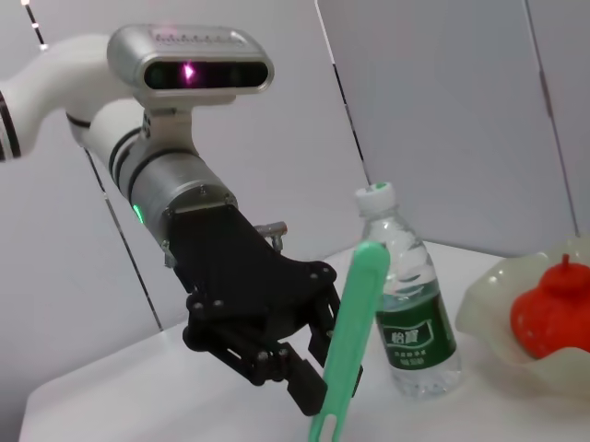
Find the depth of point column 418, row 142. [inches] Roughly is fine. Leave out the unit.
31
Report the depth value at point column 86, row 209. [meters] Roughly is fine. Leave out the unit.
0.80
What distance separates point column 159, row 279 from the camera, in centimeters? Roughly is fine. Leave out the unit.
85
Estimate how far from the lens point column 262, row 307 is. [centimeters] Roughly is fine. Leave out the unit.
31
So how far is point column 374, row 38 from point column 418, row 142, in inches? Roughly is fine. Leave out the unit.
6
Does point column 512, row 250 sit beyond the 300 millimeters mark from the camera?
yes
